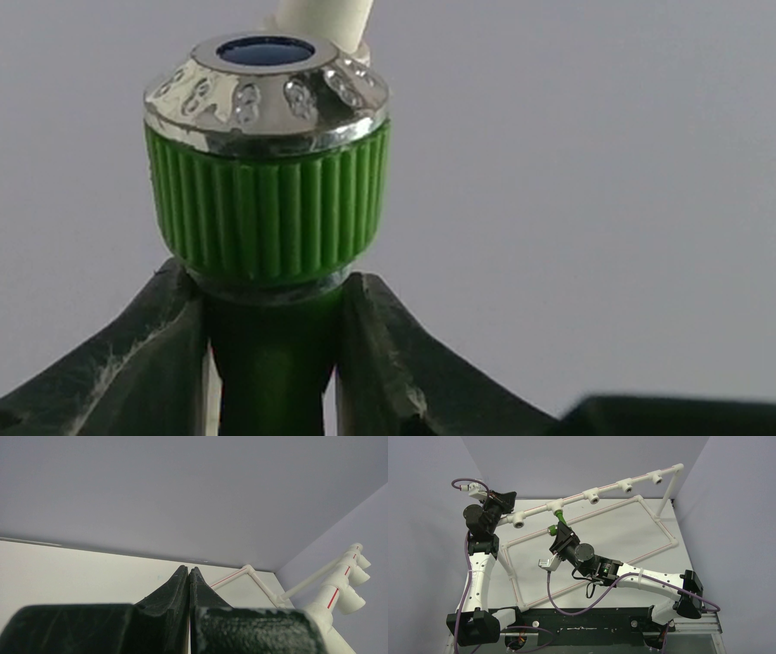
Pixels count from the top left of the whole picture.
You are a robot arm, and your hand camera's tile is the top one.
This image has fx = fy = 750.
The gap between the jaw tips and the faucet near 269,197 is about 5.1 centimeters.
